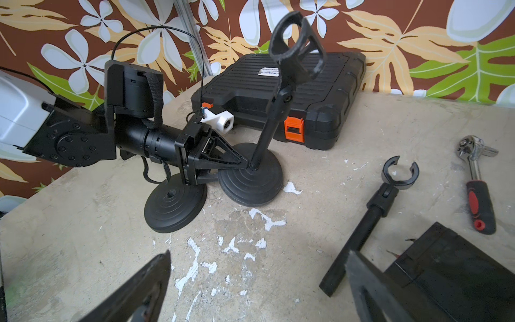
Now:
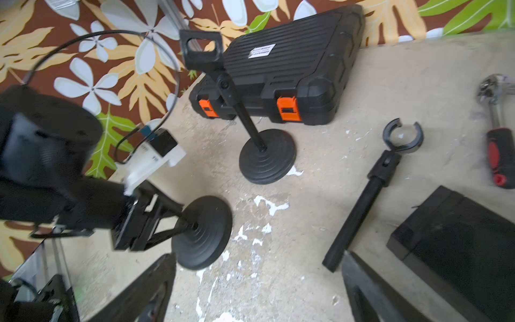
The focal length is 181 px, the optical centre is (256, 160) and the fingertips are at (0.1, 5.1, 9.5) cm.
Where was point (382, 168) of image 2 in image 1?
[382, 198]
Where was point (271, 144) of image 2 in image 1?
[272, 159]
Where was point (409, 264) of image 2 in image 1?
[410, 292]
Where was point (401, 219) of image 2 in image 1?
[397, 250]
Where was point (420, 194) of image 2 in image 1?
[412, 229]
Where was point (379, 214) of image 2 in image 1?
[374, 243]
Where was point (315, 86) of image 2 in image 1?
[324, 113]
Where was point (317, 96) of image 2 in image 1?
[325, 122]
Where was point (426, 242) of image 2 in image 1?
[427, 273]
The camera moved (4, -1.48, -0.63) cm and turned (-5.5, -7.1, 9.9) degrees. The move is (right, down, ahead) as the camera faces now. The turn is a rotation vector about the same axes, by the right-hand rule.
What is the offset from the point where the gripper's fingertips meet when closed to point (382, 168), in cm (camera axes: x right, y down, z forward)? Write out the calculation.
In image 1: (382, 198)
Lens distortion: small
Without the rotation = (382, 198) rotated by (5.5, 7.1, -9.9) degrees = (421, 157)
Parallax in x = 421 − 382 = 39 px
Pixels from centre = 421 − 256 = 165 px
Depth = (focal length × move right − pixels from centre × move ahead) ÷ parallax = (181 × 4 − 165 × (-0.63)) ÷ 39 = (724 − (-103.95)) ÷ 39 = 827.95 ÷ 39 = 21.2 cm
Right of the camera = (x − centre x) × depth ÷ focal length = (382 − 256) × 21.2 ÷ 181 = 14.8 cm
Down from the camera = (y − centre y) × depth ÷ focal length = (168 − 160) × 21.2 ÷ 181 = 0.9 cm
Offset = (right, down, depth) − fingertips = (14.8, 0.9, 21.2) − (0.1, 5.1, 9.5) = (14.7, -4.2, 11.7) cm
Is that point where the fingertips would close? no
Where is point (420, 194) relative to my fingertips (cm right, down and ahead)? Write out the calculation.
In image 1: (412, 229)
Lens distortion: small
Without the rotation = (412, 229) rotated by (5.5, 7.1, -9.9) degrees = (460, 185)
Parallax in x = 460 − 420 = 40 px
Pixels from centre = 460 − 256 = 204 px
Depth = (focal length × move right − pixels from centre × move ahead) ÷ parallax = (181 × 4 − 204 × (-0.63)) ÷ 40 = (724 − (-128.52)) ÷ 40 = 852.52 ÷ 40 = 21.3 cm
Right of the camera ≈ 19.4 cm
Down from the camera ≈ 3.7 cm
Offset = (right, down, depth) − fingertips = (19.4, 3.7, 21.3) − (0.1, 5.1, 9.5) = (19.3, -1.4, 11.8) cm
Is that point where the fingertips would close? no
